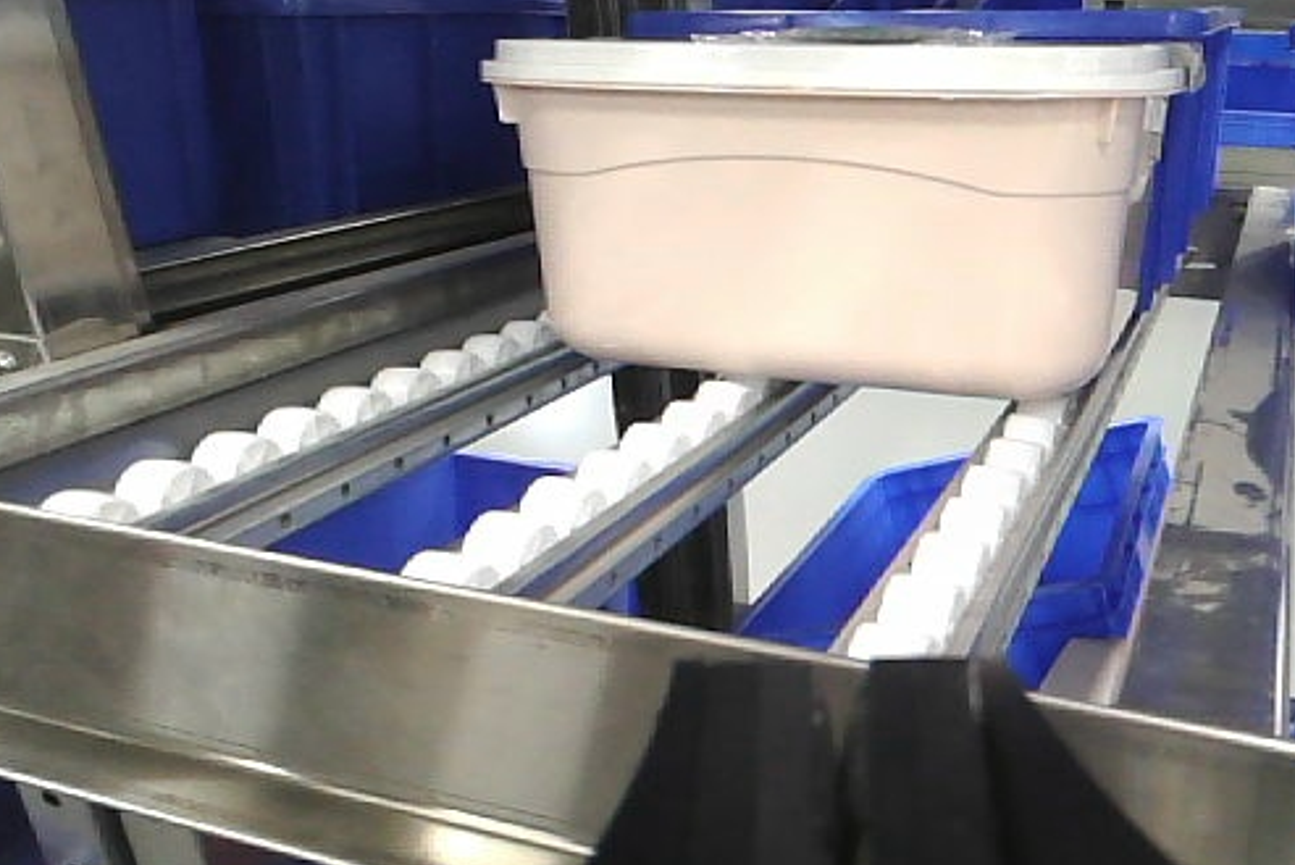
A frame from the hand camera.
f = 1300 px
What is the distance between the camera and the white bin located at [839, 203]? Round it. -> 55 centimeters
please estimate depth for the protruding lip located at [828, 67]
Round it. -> 52 centimeters
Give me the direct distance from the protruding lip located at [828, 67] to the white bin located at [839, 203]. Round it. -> 6 centimeters
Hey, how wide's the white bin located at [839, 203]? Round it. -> 15 centimeters
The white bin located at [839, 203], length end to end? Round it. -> 28 centimeters
